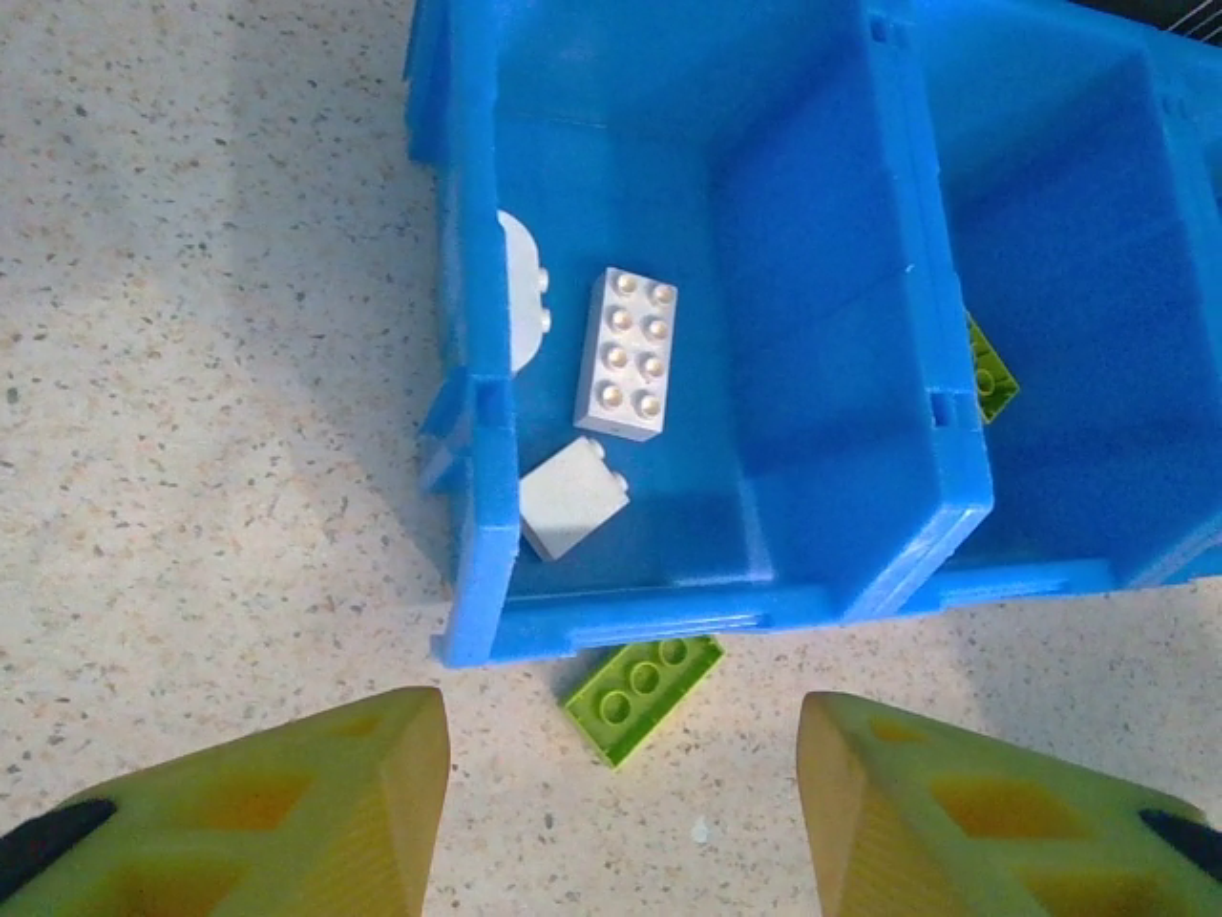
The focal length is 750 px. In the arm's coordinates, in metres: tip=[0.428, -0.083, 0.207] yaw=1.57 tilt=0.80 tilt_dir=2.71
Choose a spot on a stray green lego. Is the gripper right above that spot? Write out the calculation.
Stray green lego: at (642, 682)
Going straight down, the gripper lands at: (414, 668)
Offset right in the image ~ 0.086 m
Offset up in the image ~ -0.005 m
Image right, in the arm's axes = (cos(yaw), sin(yaw)) = (cos(1.57), sin(1.57)) = (0.001, 1.000)
Image up, in the arm's axes = (-sin(yaw), cos(yaw)) = (-1.000, 0.001)
Move = offset right * image right + offset up * image up = 0.086 * (0.001, 1.000) + (-0.005) * (-1.000, 0.001) = (0.005, 0.086) m
Goal = tip + move = (0.428, -0.083) + (0.005, 0.086) = (0.433, 0.003) m
Length of the move = sqrt(0.005**2 + 0.086**2) = 0.086 m
Lined up (within 0.02 m)? 0.086 >= 0.02, so no
